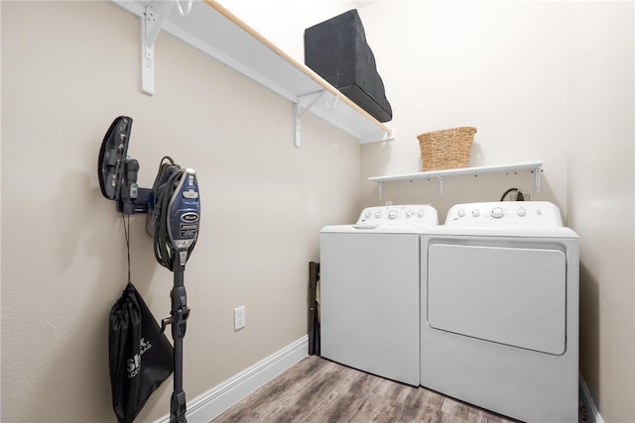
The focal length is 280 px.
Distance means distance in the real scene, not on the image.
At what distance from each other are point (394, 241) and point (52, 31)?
1.62m

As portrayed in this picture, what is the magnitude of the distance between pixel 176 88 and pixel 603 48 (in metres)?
1.75

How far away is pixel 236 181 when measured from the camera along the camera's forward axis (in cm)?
142

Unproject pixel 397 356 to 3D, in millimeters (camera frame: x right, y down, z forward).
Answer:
(450, 816, 1579)

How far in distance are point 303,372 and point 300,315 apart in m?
0.33

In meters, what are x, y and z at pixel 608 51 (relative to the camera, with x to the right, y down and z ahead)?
(1.11, -0.61, 1.07)

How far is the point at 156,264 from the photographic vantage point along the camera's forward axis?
1.10 m

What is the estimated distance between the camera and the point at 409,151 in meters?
2.36

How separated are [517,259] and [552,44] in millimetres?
1587

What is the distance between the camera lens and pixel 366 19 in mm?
2621

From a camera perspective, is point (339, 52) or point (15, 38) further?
point (339, 52)

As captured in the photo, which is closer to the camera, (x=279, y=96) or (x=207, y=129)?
(x=207, y=129)

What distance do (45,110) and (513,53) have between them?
2.62m

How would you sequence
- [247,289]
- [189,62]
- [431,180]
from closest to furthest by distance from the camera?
[189,62], [247,289], [431,180]

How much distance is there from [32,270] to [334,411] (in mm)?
1318

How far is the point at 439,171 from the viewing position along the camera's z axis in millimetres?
2045

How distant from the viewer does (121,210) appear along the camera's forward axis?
0.98m

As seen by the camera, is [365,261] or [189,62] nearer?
[189,62]

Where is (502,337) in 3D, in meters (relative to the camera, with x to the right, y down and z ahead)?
(0.87, 0.59, 1.31)

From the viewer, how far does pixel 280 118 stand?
171cm

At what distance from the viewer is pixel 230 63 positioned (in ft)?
4.56

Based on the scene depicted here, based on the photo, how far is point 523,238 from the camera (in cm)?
128

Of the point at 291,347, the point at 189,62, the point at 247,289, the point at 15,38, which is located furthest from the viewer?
the point at 291,347
